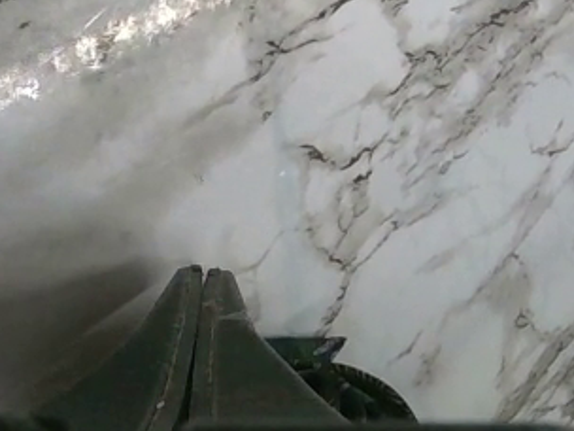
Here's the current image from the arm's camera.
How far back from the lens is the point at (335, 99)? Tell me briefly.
Seen from the camera, the point at (335, 99) lies at a depth of 17.7 cm.
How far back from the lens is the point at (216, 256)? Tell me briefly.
Seen from the camera, the point at (216, 256) lies at a depth of 16.7 cm.
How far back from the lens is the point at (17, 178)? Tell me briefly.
Seen from the camera, the point at (17, 178) lies at a depth of 12.7 cm.
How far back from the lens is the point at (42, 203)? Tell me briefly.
Seen from the camera, the point at (42, 203) lies at a depth of 13.2 cm.
